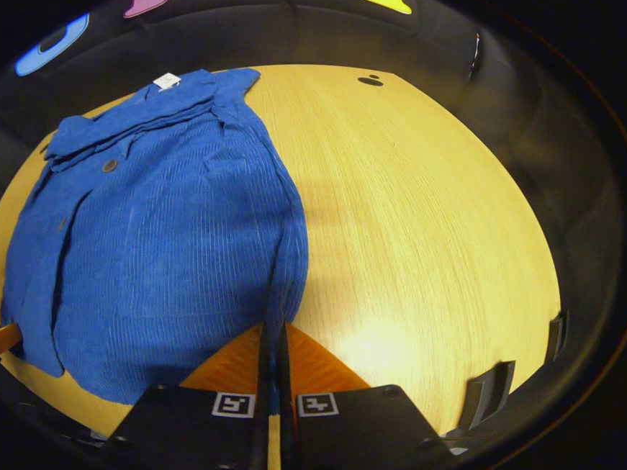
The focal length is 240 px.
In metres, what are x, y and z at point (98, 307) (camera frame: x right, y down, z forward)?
(-0.155, 0.061, 0.106)

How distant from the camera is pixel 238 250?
15.0 centimetres

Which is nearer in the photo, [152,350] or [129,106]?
[152,350]

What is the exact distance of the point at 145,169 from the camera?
17.0cm

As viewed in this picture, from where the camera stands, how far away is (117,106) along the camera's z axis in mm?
271

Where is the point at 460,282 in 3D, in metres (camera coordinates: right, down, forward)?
(0.131, 0.043, 0.169)

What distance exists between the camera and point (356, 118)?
0.909 ft

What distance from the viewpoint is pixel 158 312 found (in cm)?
11.9

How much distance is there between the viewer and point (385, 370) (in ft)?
0.42

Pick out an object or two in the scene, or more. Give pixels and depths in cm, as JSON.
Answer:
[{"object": "table", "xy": [417, 218], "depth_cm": 19.4}, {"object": "shirt", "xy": [166, 232], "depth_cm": 14.6}]

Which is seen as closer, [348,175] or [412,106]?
[348,175]

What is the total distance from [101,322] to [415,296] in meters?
0.24

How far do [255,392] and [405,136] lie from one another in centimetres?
33.3

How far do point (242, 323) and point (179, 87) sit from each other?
0.49m

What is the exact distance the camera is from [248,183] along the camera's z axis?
0.17m

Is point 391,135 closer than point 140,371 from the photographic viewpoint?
No

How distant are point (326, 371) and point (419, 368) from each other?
92mm

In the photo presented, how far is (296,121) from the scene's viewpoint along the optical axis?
254 mm
